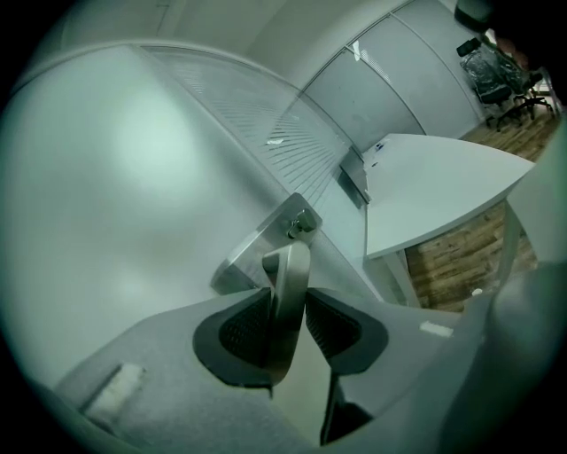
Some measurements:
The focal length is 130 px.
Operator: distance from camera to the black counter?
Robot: There isn't a black counter in this view.
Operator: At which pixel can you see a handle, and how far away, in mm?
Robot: (x=291, y=266), 96 millimetres
